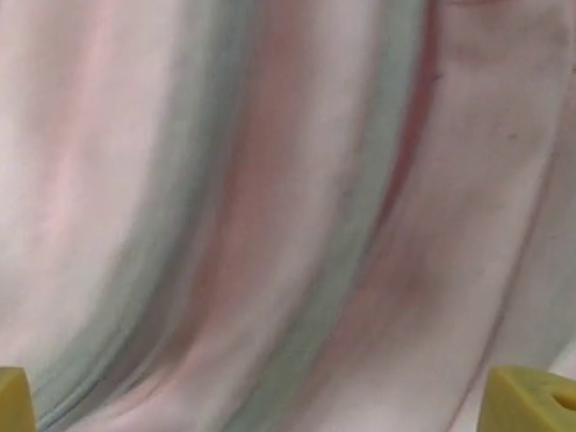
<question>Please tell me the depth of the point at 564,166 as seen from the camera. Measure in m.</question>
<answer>0.142</answer>
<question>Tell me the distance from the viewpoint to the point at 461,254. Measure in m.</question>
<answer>0.146</answer>
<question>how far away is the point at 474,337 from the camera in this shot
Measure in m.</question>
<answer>0.146</answer>
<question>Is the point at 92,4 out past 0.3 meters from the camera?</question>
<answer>no</answer>
